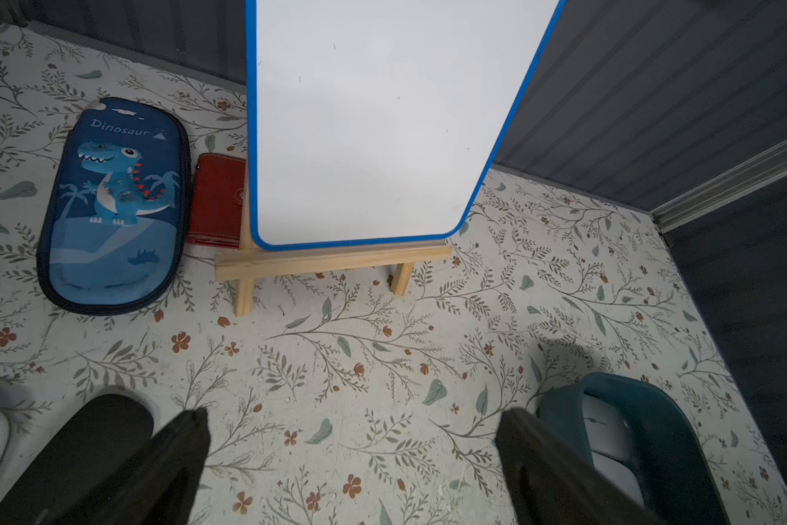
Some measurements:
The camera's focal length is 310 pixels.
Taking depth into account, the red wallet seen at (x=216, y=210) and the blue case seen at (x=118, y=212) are 8.5 cm apart.
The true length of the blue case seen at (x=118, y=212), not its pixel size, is 21.9 cm.
